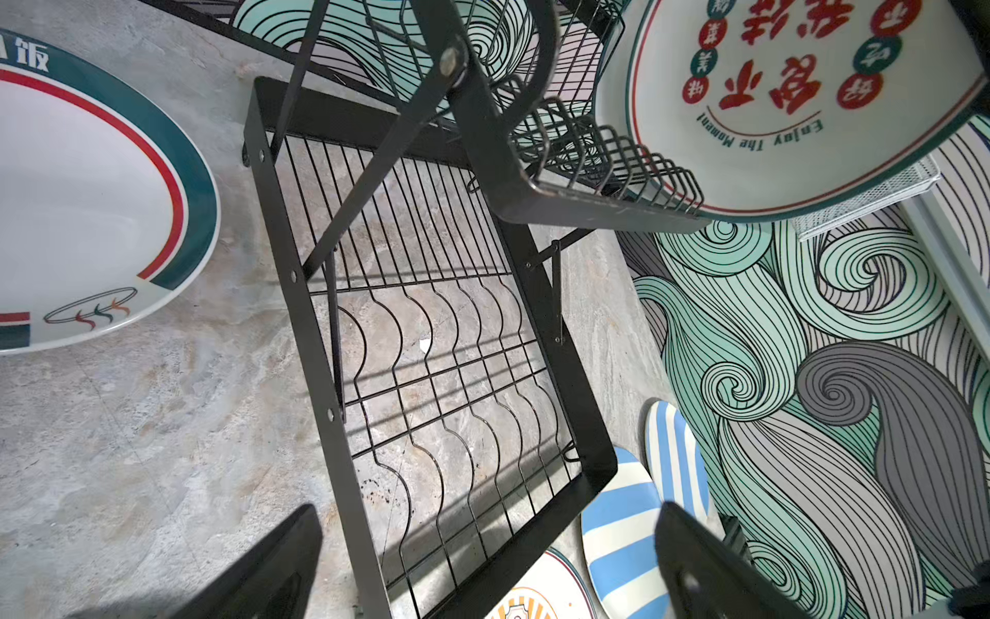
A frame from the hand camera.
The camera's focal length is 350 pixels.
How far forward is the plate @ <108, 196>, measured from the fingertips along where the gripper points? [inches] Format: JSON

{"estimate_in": 7.1}

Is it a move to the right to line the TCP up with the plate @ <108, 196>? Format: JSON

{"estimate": false}

